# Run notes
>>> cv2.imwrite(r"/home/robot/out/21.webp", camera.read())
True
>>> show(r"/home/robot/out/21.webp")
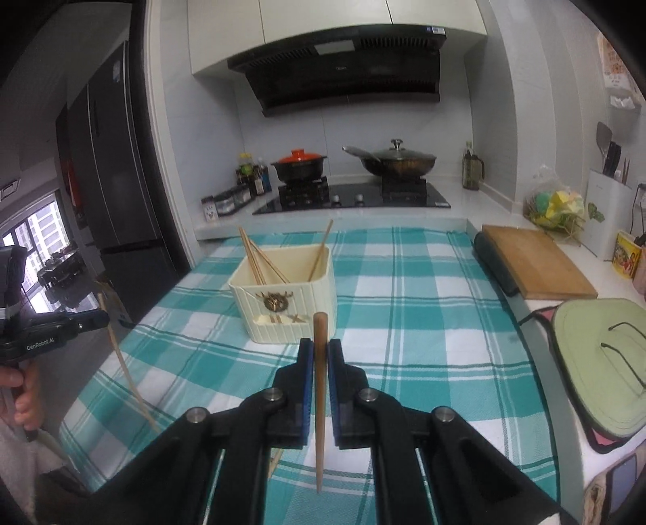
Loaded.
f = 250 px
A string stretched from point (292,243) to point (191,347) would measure 45.2 centimetres.
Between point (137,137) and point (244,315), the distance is 89.9 centimetres.
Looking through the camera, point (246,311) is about 38.7 centimetres away.
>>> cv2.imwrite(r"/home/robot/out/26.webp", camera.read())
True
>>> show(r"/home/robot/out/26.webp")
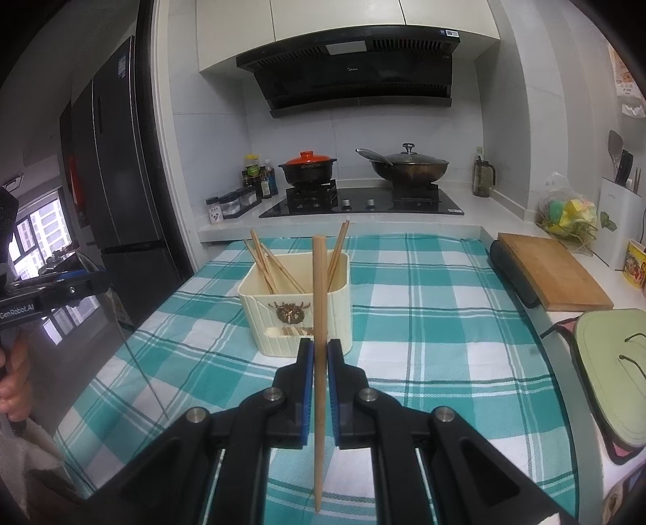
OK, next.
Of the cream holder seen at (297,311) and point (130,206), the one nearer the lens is the cream holder seen at (297,311).
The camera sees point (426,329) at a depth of 39.5 centimetres.
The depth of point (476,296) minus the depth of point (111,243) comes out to -62.2 centimetres.
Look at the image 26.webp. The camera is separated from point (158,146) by 66.5 centimetres.
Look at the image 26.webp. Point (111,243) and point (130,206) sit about 41.6 centimetres from each other.
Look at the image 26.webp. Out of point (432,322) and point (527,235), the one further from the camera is point (527,235).
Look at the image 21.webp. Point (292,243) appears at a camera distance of 77.0 centimetres.
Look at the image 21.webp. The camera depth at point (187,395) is 33.4 centimetres.
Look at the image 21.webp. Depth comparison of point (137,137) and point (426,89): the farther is point (426,89).
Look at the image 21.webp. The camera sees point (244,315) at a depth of 39.5 centimetres.
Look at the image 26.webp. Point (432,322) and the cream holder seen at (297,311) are 24.8 centimetres apart.
